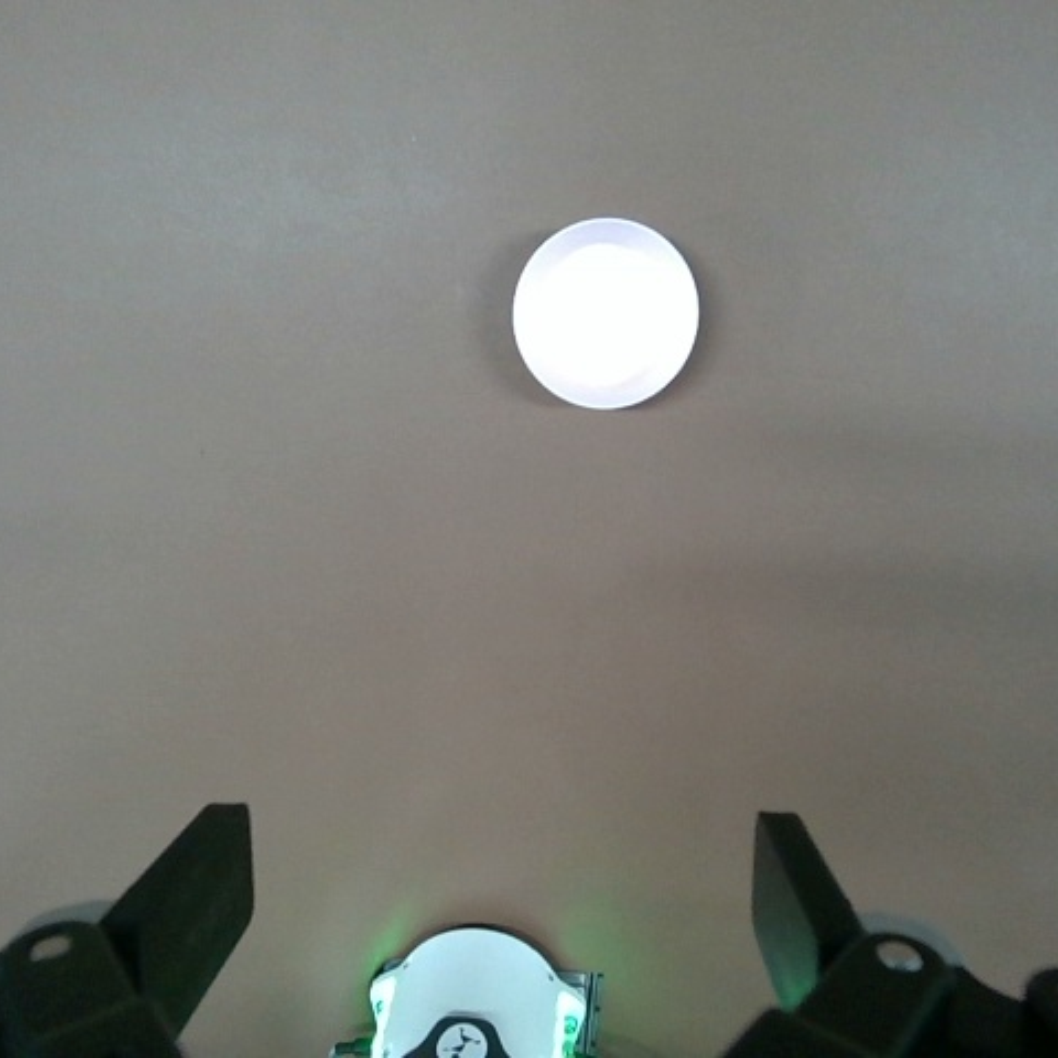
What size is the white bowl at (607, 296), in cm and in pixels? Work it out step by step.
Real size ≈ 12.5 cm
Edge pixels: (606, 219), (606, 408)
Apparent size = 408 - 219 = 189 px
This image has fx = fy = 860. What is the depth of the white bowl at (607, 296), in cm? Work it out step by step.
Depth = focal length × real size / apparent size = 860 × 12.5 / 189 = 56.9 cm
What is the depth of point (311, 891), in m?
0.74
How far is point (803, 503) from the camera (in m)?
0.62
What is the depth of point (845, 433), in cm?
60.9
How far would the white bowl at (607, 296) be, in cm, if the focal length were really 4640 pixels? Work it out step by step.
Depth = focal length × real size / apparent size = 4640 × 12.5 / 189 = 306.9 cm
